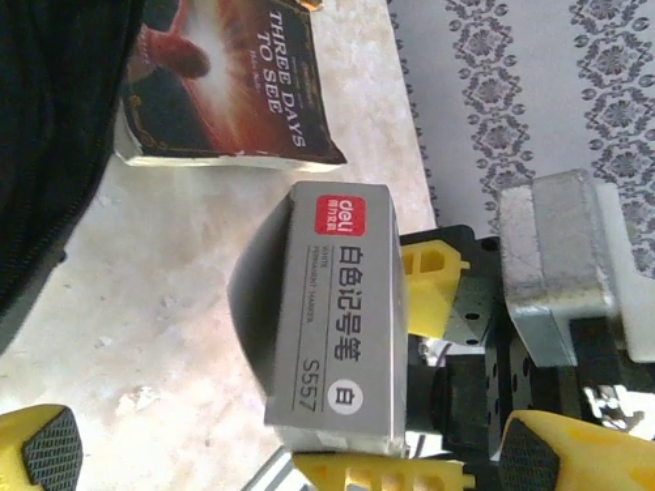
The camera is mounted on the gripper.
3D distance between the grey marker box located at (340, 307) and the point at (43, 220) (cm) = 9
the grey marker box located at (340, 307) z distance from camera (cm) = 15
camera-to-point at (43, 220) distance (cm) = 15
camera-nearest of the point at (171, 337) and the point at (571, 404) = point at (571, 404)
